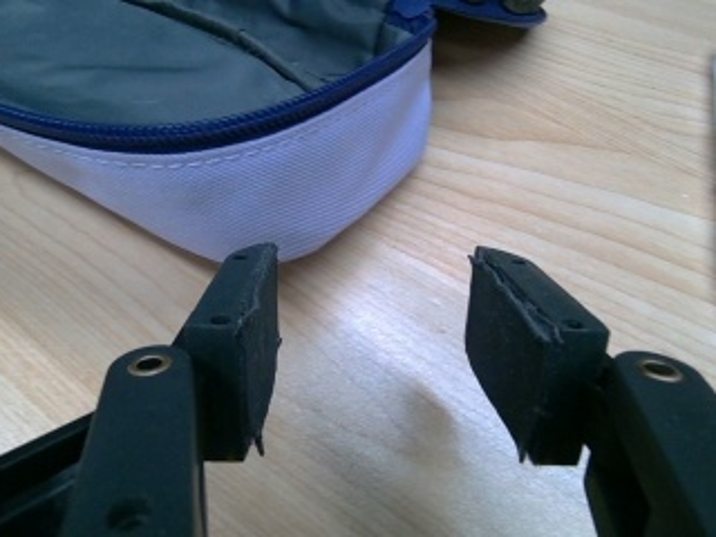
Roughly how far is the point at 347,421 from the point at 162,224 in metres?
0.064

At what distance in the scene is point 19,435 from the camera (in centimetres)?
10.8

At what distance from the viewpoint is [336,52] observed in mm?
180

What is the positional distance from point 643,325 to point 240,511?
0.115m

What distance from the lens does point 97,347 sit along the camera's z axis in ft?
0.400

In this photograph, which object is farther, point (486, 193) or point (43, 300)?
point (486, 193)

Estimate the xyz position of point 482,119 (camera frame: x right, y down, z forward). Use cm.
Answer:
(4.6, -5.6, 18.4)

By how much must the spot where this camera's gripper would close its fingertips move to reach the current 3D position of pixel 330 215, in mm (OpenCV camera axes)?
(-10, -20, 9)

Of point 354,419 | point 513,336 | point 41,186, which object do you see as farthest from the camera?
point 41,186

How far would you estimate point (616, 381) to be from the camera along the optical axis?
6.8cm

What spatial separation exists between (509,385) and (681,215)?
11.7 cm

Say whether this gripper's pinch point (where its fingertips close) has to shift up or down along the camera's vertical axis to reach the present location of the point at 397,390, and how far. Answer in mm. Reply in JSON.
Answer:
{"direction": "down", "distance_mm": 24}

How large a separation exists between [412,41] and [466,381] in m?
0.090

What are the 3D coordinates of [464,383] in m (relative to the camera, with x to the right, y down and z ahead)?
(0.027, 0.029, 0.124)

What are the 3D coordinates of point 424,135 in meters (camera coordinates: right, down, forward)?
(0.021, -0.043, 0.160)

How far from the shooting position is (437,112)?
18.5 centimetres

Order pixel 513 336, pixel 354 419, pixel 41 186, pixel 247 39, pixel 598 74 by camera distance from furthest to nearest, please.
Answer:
1. pixel 598 74
2. pixel 247 39
3. pixel 41 186
4. pixel 354 419
5. pixel 513 336

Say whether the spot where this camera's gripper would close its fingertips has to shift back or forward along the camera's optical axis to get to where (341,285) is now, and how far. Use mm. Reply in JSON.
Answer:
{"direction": "forward", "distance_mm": 25}

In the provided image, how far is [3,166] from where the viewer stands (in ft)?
0.509

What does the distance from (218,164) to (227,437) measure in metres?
0.053

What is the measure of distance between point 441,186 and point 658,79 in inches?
4.63

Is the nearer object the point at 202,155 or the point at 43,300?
the point at 202,155

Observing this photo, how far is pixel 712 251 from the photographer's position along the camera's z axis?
15.4 cm

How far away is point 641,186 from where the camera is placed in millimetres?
169

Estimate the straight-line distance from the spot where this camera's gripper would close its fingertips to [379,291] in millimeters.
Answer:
25

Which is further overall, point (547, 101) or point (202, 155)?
point (547, 101)

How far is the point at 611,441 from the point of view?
70 millimetres
